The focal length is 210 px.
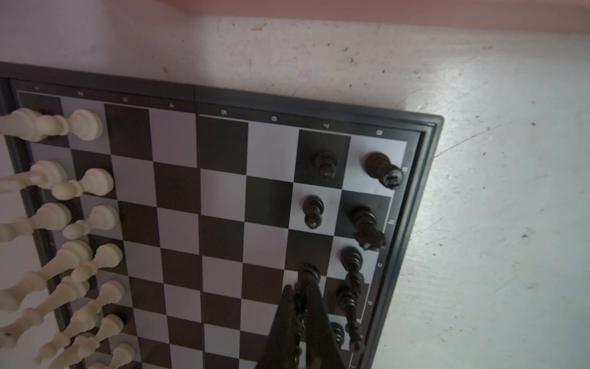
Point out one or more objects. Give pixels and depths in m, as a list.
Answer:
- board (412, 224): 0.114 m

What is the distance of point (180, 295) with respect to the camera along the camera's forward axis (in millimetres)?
147

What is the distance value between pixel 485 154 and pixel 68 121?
229 millimetres

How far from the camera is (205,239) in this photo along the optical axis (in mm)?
132

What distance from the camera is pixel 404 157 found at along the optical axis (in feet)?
0.350

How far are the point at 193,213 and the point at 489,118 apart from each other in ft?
0.595

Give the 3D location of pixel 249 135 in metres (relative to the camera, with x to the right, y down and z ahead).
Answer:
(-0.025, -0.023, 0.112)

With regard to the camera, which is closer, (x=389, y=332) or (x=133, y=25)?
(x=133, y=25)

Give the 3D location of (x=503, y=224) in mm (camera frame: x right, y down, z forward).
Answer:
(132, 25, 131)

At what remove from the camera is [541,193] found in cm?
12.4

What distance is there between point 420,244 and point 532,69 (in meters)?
0.108

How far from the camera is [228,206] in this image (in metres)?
0.124

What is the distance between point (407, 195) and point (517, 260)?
10.0 centimetres

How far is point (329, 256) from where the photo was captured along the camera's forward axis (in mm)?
127

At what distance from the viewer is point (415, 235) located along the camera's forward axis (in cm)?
13.9

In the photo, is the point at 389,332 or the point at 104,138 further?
the point at 389,332

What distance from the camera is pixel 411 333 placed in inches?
6.36

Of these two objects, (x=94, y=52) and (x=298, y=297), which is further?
(x=94, y=52)
